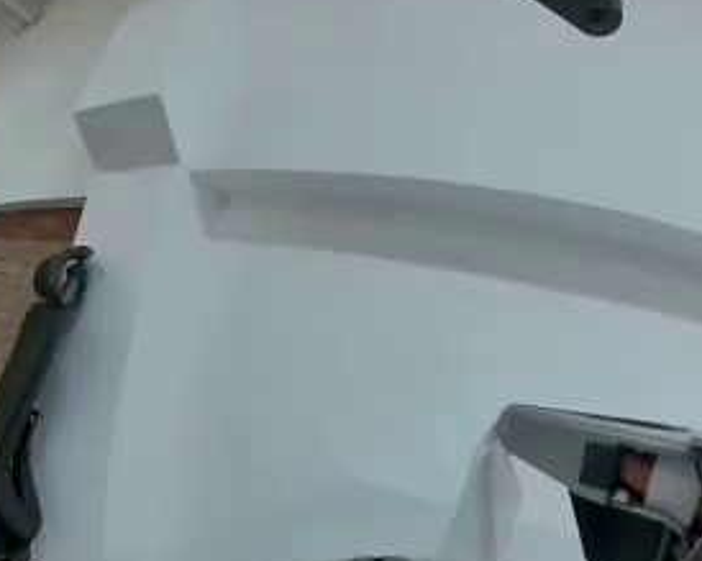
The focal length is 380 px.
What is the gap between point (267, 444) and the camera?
983 mm

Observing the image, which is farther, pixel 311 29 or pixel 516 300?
pixel 311 29

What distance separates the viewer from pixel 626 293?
85.1 cm

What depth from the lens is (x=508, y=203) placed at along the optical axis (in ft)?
2.92

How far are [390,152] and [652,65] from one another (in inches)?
28.98

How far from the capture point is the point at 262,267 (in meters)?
1.14

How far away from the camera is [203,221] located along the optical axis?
1.19 metres

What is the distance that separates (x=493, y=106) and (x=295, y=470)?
3.467 ft

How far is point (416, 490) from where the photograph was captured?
2.791ft

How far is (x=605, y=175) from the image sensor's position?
78.5 cm

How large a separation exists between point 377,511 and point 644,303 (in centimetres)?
86.5

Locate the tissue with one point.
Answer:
(482,500)

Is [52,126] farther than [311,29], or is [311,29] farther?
[52,126]

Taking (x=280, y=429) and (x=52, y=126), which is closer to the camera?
(x=280, y=429)

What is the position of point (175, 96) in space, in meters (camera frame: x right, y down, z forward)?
(-0.478, -0.523, 1.023)

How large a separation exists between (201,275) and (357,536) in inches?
35.06

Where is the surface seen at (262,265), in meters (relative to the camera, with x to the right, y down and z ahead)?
(-0.258, -0.049, 1.139)

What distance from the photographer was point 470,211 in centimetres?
98.5
